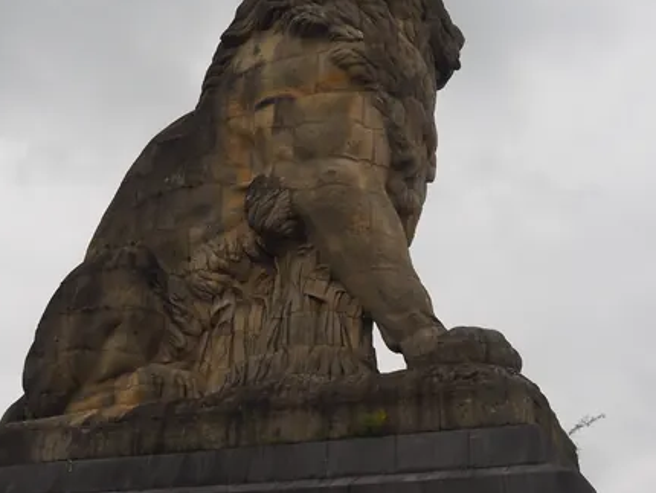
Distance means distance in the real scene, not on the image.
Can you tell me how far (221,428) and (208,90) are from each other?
2608 millimetres

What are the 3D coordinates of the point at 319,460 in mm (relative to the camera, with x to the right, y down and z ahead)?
(-46, 1136, 5585)

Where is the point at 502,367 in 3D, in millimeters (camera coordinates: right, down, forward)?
(901, 623, 5476)

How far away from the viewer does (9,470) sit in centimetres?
668

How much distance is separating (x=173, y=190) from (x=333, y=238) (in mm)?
1515

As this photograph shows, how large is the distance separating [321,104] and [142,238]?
158 cm

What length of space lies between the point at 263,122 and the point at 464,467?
270cm

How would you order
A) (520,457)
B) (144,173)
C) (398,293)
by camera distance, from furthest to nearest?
(144,173) > (398,293) > (520,457)

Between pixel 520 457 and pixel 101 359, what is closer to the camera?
pixel 520 457

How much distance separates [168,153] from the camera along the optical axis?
7.40m

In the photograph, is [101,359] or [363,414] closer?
[363,414]

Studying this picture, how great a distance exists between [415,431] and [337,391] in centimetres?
51

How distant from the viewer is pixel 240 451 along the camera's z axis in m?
5.84

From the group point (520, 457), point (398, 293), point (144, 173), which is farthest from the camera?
point (144, 173)

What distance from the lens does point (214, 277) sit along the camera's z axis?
6775 mm

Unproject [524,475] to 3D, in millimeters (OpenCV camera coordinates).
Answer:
(915, 1070, 4971)

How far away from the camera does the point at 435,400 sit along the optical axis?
5397 mm

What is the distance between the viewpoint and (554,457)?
5096 mm

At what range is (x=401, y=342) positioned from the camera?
19.2ft

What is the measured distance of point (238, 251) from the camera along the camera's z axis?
673 cm

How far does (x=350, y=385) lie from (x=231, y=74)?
258 cm

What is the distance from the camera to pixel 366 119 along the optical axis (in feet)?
21.6
